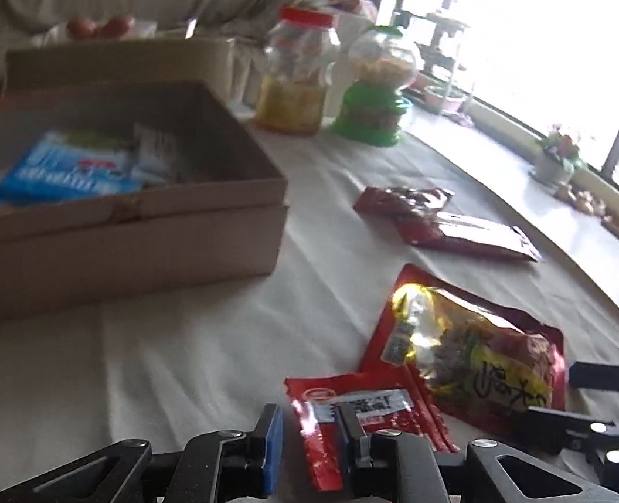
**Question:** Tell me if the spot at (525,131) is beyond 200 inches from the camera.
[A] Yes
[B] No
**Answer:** B

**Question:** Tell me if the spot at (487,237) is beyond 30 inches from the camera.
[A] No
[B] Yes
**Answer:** A

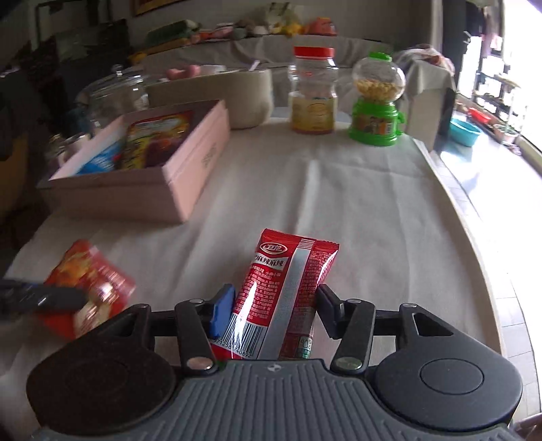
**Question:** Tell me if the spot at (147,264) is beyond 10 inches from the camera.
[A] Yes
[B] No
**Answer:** B

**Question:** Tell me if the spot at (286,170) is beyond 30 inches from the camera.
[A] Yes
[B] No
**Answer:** B

